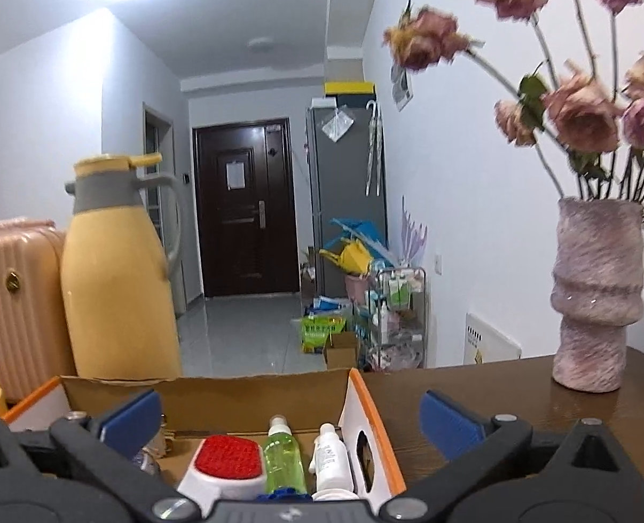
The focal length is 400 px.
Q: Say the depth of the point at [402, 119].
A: That's 2216 millimeters.
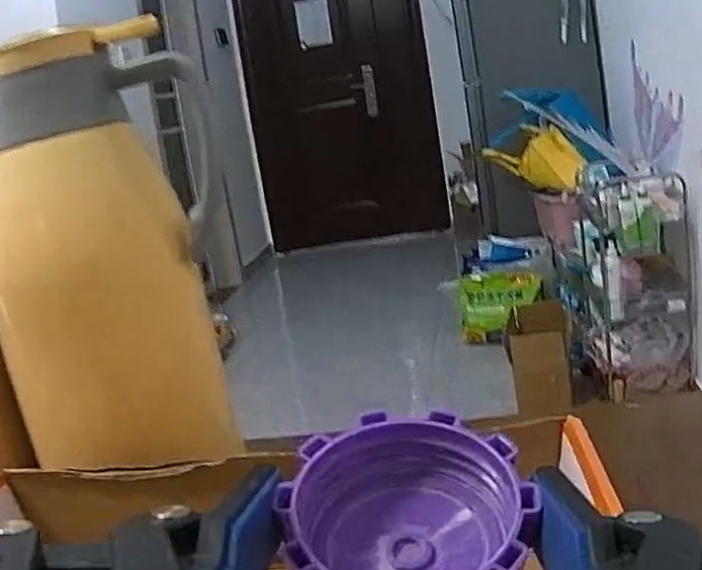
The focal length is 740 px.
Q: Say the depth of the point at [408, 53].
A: That's 4396 millimeters.
